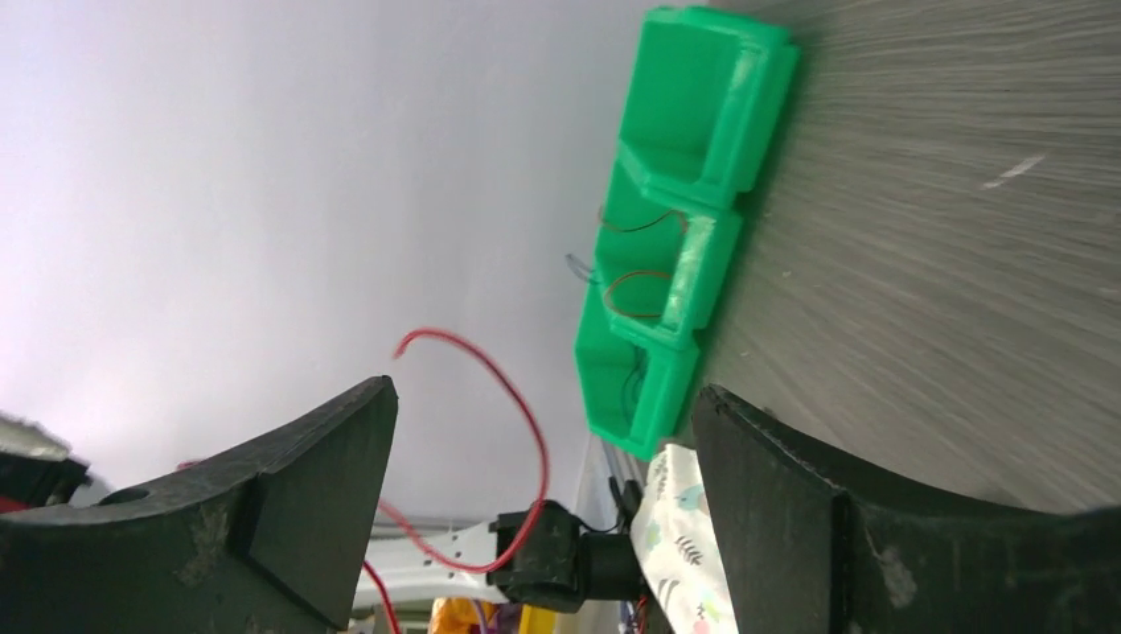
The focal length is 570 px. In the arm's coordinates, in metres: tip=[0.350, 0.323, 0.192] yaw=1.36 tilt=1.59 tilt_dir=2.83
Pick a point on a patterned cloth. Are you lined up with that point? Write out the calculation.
Patterned cloth: at (670, 528)
Where the gripper would land, going straight down: (1110, 468)
Gap right in the picture ≈ -0.295 m
Gap up in the picture ≈ 0.121 m, after correcting for the viewing angle (in raw pixels, the point is below the landing spot)
Picture right, in the arm's axes = (cos(yaw), sin(yaw)) = (cos(1.36), sin(1.36)) = (0.209, 0.978)
Picture up, in the arm's axes = (-sin(yaw), cos(yaw)) = (-0.978, 0.209)
Move = gap right · picture right + gap up · picture up = -0.295 · (0.209, 0.978) + 0.121 · (-0.978, 0.209) = (-0.180, -0.263) m
Goal = tip + move = (0.350, 0.323) + (-0.180, -0.263) = (0.170, 0.060) m
Distance to move = √((-0.180)² + (-0.263)²) = 0.319 m
Lined up (within 0.02 m)? 0.319 ≥ 0.02, so no
